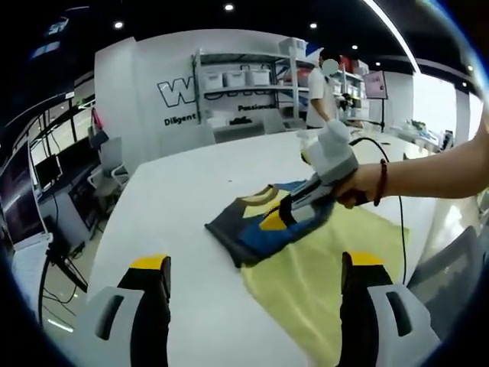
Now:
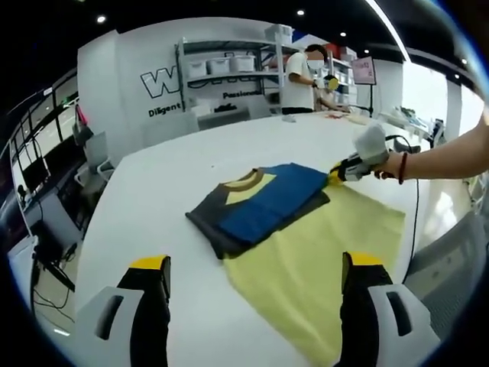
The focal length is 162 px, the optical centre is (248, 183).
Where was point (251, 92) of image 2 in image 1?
[266, 106]
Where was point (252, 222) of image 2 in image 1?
[268, 235]
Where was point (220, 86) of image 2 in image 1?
[235, 98]
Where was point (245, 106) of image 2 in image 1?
[260, 120]
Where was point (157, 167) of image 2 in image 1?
[175, 177]
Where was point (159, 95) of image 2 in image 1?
[175, 104]
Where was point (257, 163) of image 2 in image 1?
[272, 179]
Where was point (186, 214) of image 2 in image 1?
[205, 225]
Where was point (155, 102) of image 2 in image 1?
[171, 111]
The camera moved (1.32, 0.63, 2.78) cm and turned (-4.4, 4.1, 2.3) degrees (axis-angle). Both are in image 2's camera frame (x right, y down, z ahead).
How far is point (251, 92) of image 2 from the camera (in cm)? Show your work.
Same point in image 1: (266, 106)
Lens distortion: too large to triangulate
Estimated depth ≈ 276.3 cm
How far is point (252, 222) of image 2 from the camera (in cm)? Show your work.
Same point in image 1: (268, 235)
Lens distortion: small
Without the rotation = (268, 235) rotated by (4.4, -4.1, -2.3) degrees = (258, 221)
Shift in x = 258 - 252 = 6 px, too small to triangulate
Estimated depth ≈ 30.6 cm
